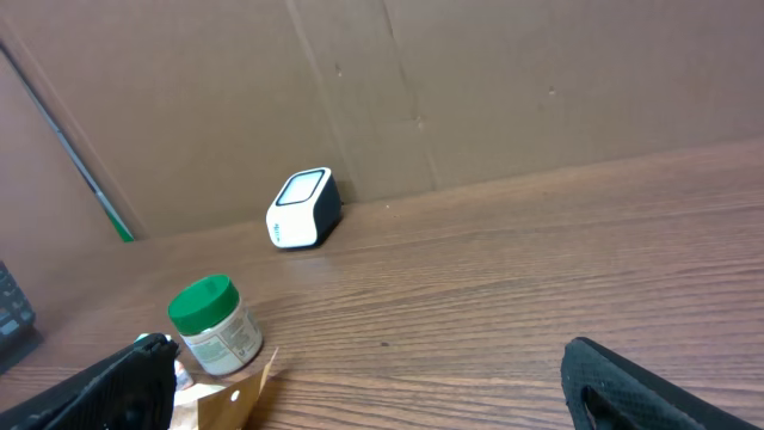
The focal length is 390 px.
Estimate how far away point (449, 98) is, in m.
0.574
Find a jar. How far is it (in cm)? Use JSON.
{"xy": [208, 312], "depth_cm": 36.5}
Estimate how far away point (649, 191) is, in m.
0.443
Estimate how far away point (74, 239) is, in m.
0.978
